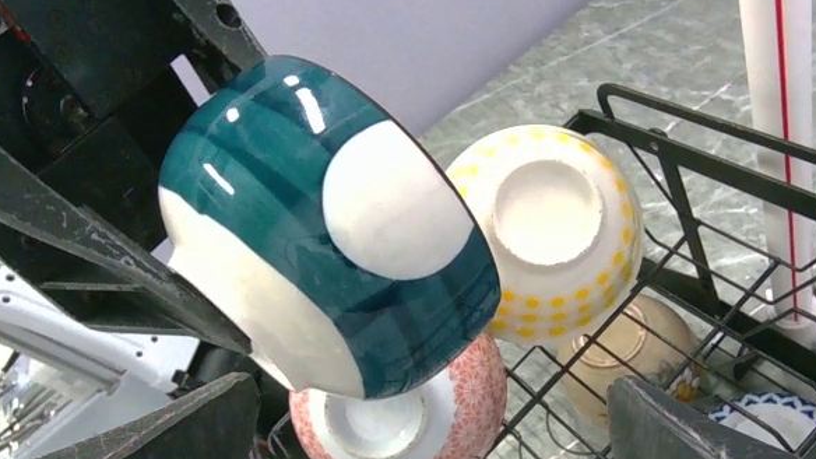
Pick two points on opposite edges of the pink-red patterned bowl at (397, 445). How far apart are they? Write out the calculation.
Physical size ≈ 10.1 cm
Edge pixels: (311, 458), (506, 398)
Size in the image = sqrt((506 - 311)^2 + (458 - 398)^2) = 204 px
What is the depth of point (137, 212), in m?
0.230
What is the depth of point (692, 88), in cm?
65.9
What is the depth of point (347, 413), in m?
0.277
